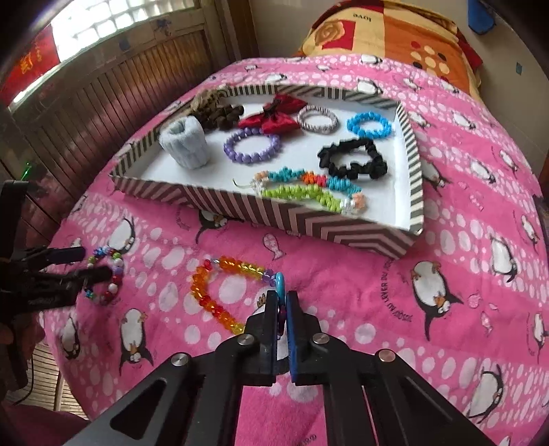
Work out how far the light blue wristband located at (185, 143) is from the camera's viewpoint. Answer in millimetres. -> 185 millimetres
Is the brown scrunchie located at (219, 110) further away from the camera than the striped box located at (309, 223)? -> Yep
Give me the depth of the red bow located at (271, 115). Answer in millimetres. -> 229 millimetres
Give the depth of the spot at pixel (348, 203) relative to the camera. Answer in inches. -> 6.1 inches
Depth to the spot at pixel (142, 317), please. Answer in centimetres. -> 14.2 centimetres
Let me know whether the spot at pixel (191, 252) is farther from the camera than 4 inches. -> Yep
